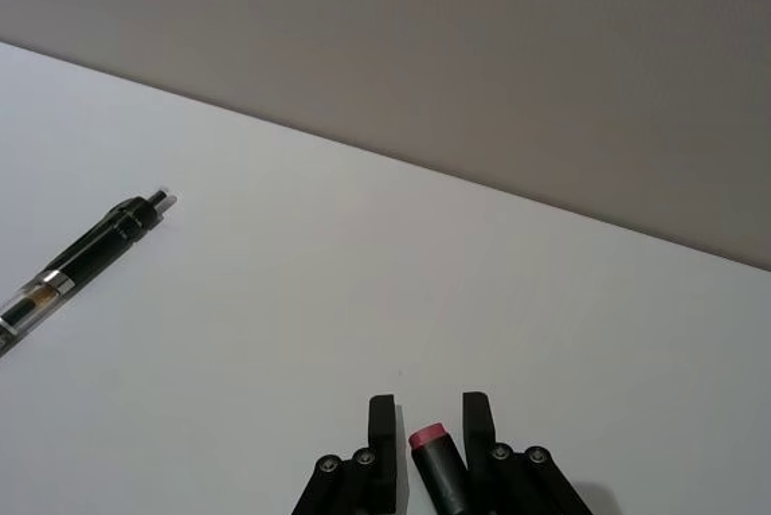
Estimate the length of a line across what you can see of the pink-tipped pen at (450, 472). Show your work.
True size ≈ 1.3 cm
Edge pixels: (425, 484), (464, 466)
Size in pixels = √((464 − 425)² + (484 − 466)²) = 43 px
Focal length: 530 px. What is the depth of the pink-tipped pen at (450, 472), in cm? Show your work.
Distance = focal length × true size / size in pixels = 530 × 1.3 / 43 = 16.0 cm
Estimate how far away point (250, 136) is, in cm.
27.8
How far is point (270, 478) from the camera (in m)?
0.176
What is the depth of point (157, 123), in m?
0.283
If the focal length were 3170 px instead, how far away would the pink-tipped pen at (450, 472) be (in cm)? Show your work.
Distance = focal length × true size / size in pixels = 3170 × 1.3 / 43 = 95.8 cm
